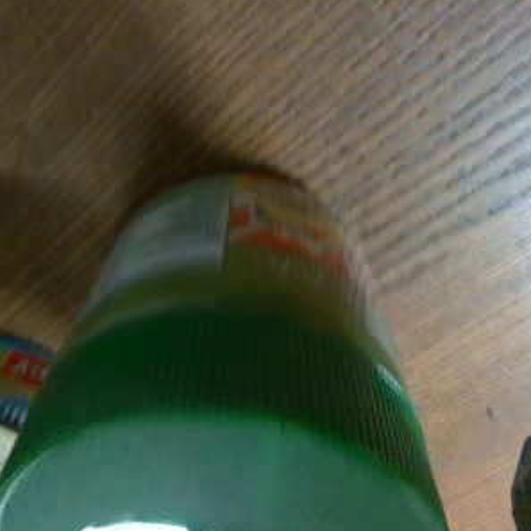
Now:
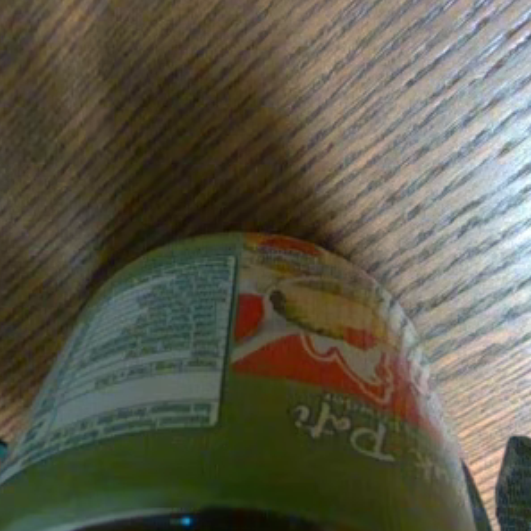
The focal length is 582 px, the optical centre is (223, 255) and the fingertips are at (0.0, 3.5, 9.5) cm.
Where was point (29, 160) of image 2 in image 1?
[81, 125]
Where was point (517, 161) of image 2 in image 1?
[430, 122]
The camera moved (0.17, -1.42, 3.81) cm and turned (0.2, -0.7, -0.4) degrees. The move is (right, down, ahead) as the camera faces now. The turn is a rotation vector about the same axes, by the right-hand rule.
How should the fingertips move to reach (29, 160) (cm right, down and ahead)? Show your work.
In image 1: (81, 125)
Lens distortion: small
With the camera's turn undone = (81, 125) rotated by (-0.2, 0.7, 0.4) degrees = (90, 127)
Shift in x = 90 − 29 = 61 px
Pixels from centre = 90 − 223 = -133 px
Depth = (focal length × move right − pixels from centre × move ahead) / shift = (582 × 0.17 − (-133) × 3.81) / 61 = (98.94 − (-506.73)) / 61 = 605.67 / 61 = 9.9 cm
Right of the camera = (x − centre x) × depth / focal length = (29 − 223) × 9.9 / 582 = -3.3 cm
Down from the camera = (y − centre y) × depth / focal length = (160 − 255) × 9.9 / 582 = -1.6 cm
From the fingertips = (right, down, depth) − fingertips = (-3.3, -1.6, 9.9) − (0.0, 3.5, 9.5) = (-3.3, -5.1, 0.4) cm
Would the fingertips close on that exact spot? no
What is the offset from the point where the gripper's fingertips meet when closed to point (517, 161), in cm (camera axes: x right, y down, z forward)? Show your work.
In image 1: (430, 122)
Lens distortion: small
With the camera's turn undone = (430, 122) rotated by (-0.2, 0.7, 0.4) degrees = (439, 125)
Shift in x = 439 − 517 = -78 px
Pixels from centre = 439 − 223 = 216 px
Depth = (focal length × move right − pixels from centre × move ahead) / shift = (582 × 0.17 − 216 × 3.81) / (-78) = (98.94 − 822.96) / (-78) = -724.02 / (-78) = 9.3 cm
Right of the camera = (x − centre x) × depth / focal length = (517 − 223) × 9.3 / 582 = 4.7 cm
Down from the camera = (y − centre y) × depth / focal length = (161 − 255) × 9.3 / 582 = -1.5 cm
From the fingertips = (right, down, depth) − fingertips = (4.7, -1.5, 9.3) − (0.0, 3.5, 9.5) = (4.7, -5.0, -0.2) cm
Would the fingertips close on that exact spot? no
